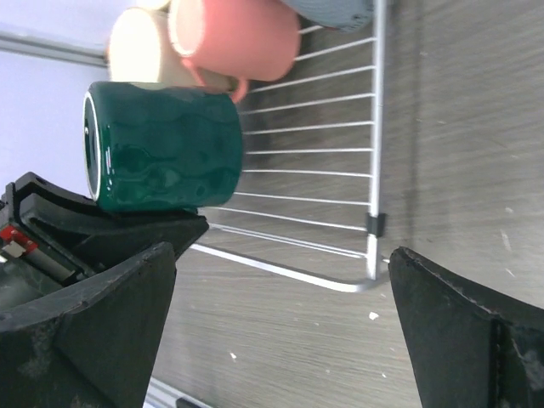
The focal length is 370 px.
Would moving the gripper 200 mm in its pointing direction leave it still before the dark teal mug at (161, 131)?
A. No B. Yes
A
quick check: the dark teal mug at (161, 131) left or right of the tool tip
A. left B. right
A
